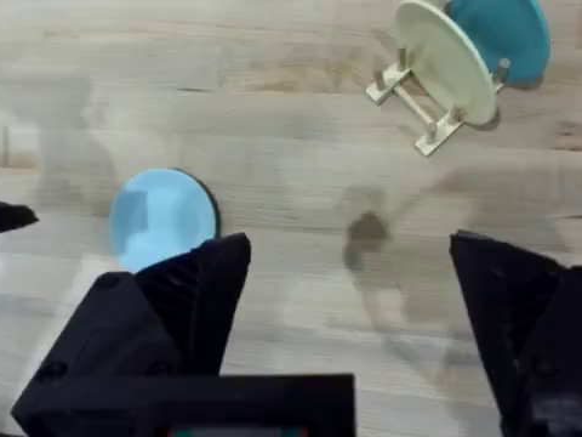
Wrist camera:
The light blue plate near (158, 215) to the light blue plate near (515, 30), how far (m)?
0.368m
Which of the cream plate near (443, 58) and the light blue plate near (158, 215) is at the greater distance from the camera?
the light blue plate
